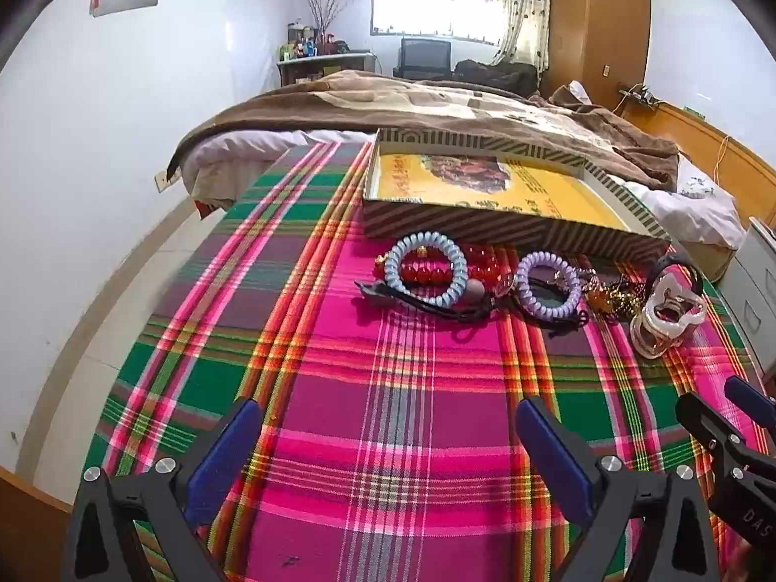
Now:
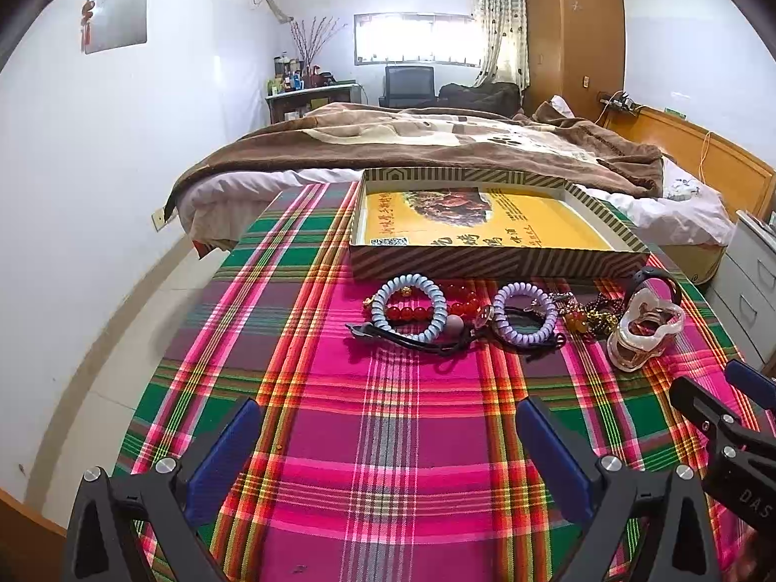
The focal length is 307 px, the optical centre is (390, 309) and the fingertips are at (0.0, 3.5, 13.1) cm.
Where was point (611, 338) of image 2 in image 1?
[634, 321]
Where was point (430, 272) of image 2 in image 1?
[448, 233]
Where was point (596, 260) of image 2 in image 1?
[618, 240]
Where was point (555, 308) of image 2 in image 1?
[579, 284]
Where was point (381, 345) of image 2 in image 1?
[394, 307]
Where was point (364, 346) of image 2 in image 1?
[375, 308]
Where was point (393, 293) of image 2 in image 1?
[409, 252]
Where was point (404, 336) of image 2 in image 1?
[420, 298]
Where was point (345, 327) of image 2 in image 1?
[355, 286]
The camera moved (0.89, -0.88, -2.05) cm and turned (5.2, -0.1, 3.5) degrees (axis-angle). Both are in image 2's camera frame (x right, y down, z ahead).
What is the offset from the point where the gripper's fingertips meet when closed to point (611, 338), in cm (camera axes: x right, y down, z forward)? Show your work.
Same point in image 1: (634, 321)
Lens distortion: too large to triangulate
Depth by eye: about 19.0 cm
Right of the camera: about 16.9 cm
Down from the camera: about 2.2 cm
Offset = (right, down, depth) - fingertips = (16.9, 2.2, 19.0) - (0.0, 3.5, 13.1) = (16.9, -1.3, 5.9) cm
Between the fingers? no
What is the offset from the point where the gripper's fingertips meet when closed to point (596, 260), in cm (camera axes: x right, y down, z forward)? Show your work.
Same point in image 1: (618, 240)
Lens distortion: too large to triangulate
Depth by eye: about 24.6 cm
Right of the camera: about 19.9 cm
Down from the camera: about -4.8 cm
Offset = (right, down, depth) - fingertips = (19.9, -4.8, 24.6) - (0.0, 3.5, 13.1) = (19.9, -8.3, 11.5) cm
Between the fingers? no
